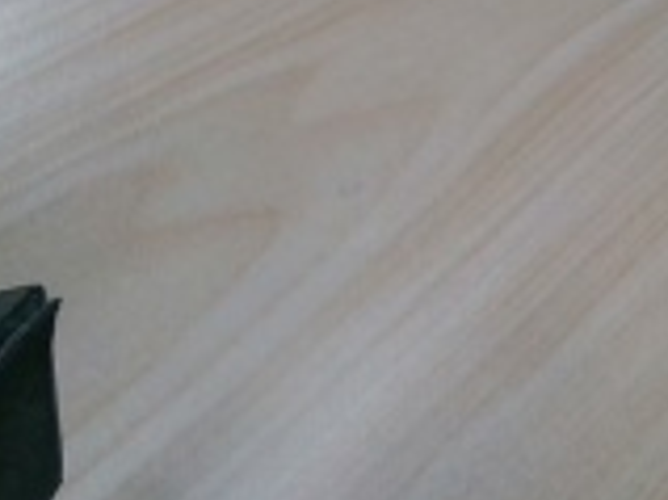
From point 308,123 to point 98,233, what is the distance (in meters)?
0.04

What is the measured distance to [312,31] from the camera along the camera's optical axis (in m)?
0.18

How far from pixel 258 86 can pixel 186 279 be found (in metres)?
0.05

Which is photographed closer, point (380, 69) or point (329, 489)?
point (329, 489)

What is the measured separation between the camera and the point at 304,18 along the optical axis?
0.19 metres

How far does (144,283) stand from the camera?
0.472 feet

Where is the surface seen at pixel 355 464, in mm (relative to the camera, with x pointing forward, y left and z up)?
(129, -3, -31)

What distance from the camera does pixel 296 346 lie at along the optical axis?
0.459ft

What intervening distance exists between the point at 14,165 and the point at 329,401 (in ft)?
0.23

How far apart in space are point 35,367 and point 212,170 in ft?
0.25

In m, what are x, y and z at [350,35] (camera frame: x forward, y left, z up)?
(0.184, -0.003, 0.043)

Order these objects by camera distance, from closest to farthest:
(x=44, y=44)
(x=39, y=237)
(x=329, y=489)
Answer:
(x=329, y=489) → (x=39, y=237) → (x=44, y=44)

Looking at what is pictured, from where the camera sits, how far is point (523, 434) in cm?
13.5

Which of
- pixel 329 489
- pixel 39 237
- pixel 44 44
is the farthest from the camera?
pixel 44 44

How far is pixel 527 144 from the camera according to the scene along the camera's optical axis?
170 millimetres

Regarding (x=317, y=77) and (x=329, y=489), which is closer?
(x=329, y=489)

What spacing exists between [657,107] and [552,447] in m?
0.08

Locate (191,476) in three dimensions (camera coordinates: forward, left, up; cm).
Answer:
(12.6, 2.0, -3.2)

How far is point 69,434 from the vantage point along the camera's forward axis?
12.8cm

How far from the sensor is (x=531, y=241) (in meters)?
0.16

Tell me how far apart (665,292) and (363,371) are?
0.178 feet

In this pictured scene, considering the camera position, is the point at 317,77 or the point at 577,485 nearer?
the point at 577,485

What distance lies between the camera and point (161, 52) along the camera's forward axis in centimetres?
17.6
